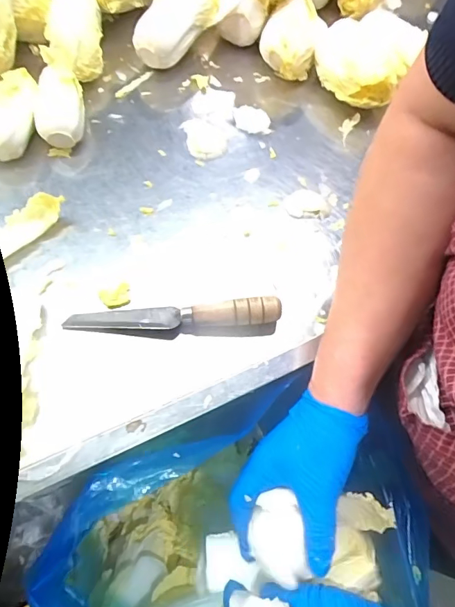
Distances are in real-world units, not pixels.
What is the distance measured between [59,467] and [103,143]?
1.221ft

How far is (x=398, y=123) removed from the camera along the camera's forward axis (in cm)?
29.9

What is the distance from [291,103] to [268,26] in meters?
0.10

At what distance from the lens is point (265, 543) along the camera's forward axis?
0.34 meters

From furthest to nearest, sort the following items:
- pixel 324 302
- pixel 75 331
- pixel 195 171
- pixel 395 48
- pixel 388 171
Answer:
pixel 395 48
pixel 195 171
pixel 324 302
pixel 75 331
pixel 388 171

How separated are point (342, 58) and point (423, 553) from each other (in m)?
0.58

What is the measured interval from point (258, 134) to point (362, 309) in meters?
0.31

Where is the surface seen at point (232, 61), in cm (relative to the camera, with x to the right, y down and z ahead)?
(0.7, -34.7, 59.8)

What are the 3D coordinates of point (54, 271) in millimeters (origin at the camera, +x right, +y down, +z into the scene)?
(-175, -32, 420)

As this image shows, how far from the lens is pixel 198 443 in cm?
35.1

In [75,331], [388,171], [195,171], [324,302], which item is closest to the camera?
[388,171]

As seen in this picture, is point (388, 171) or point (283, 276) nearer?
point (388, 171)

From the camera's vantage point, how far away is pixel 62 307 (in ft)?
1.31

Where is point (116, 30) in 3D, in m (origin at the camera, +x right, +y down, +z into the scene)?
(-0.161, -0.395, 0.596)

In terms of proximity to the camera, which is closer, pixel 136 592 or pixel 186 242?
pixel 186 242

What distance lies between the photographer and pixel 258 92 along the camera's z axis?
578 millimetres

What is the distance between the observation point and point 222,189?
49.3 cm

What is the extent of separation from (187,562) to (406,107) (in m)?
0.54

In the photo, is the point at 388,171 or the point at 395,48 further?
the point at 395,48

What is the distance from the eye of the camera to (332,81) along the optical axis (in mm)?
552

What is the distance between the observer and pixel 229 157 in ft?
1.69

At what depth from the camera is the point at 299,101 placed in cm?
58.2

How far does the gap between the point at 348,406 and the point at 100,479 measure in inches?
7.85
